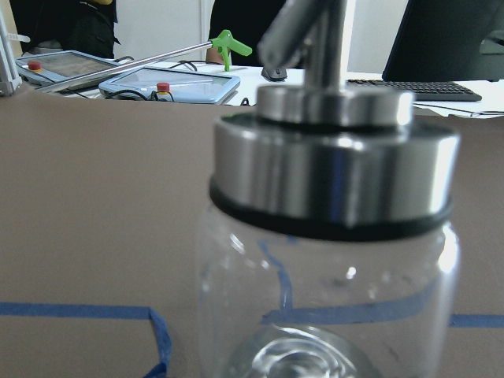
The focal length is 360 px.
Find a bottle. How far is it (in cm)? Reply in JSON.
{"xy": [287, 311], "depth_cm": 24.0}
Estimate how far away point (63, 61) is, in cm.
101.1
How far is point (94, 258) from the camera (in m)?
0.274
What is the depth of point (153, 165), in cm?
40.1
